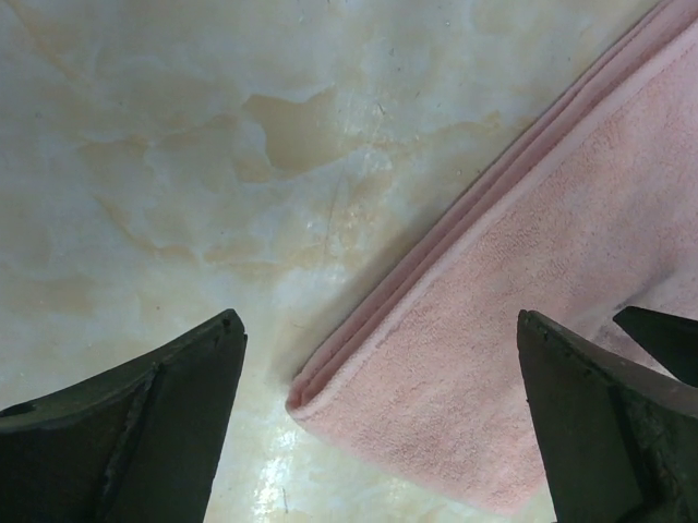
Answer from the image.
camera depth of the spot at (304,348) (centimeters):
20.7
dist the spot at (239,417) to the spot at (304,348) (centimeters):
4.3
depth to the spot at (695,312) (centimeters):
26.0
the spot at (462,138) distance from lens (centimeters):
18.8
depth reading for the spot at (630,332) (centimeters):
23.7
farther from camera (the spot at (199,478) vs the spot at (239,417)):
spot at (239,417)
